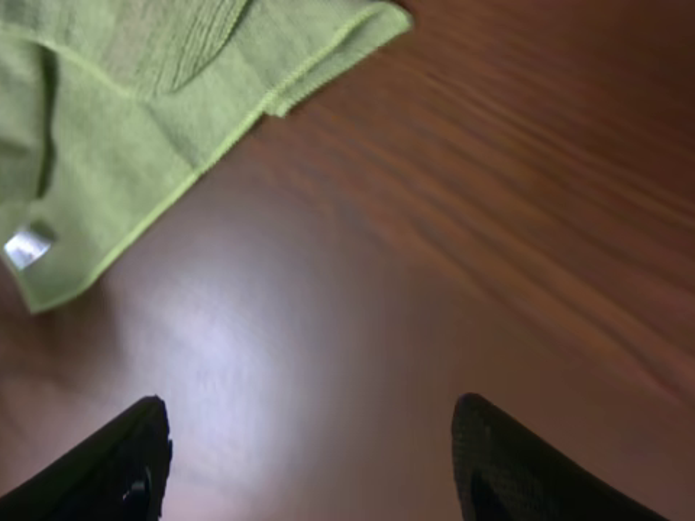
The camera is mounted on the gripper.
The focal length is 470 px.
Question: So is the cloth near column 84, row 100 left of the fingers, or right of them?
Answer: Going by the photo, left.

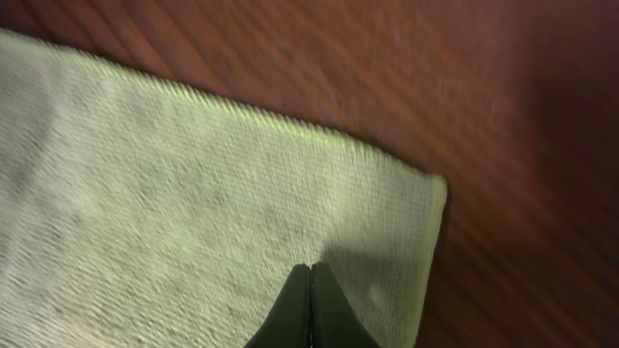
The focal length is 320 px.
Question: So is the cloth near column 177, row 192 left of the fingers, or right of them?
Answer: Going by the photo, left.

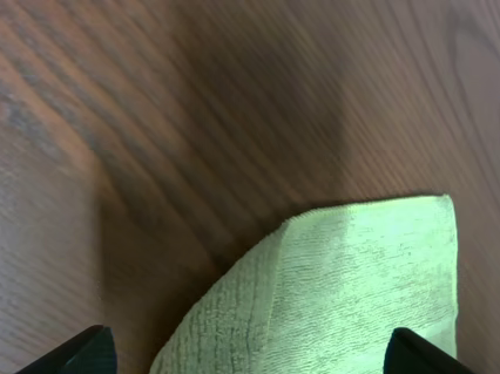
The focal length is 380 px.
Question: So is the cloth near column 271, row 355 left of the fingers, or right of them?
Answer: Going by the photo, right.

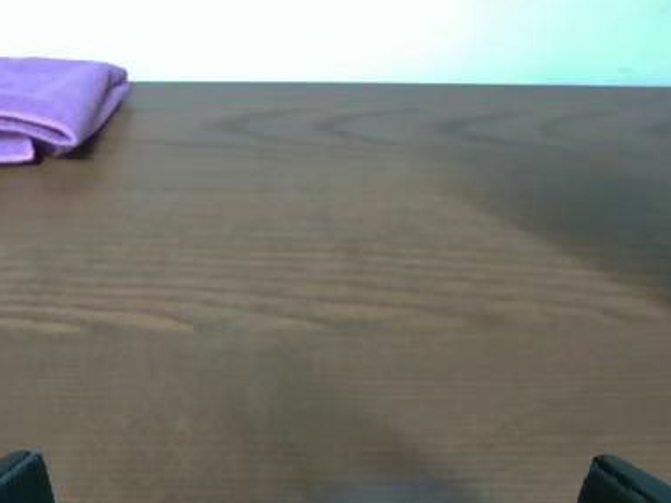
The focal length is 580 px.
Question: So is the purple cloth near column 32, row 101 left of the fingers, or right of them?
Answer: Going by the photo, left.

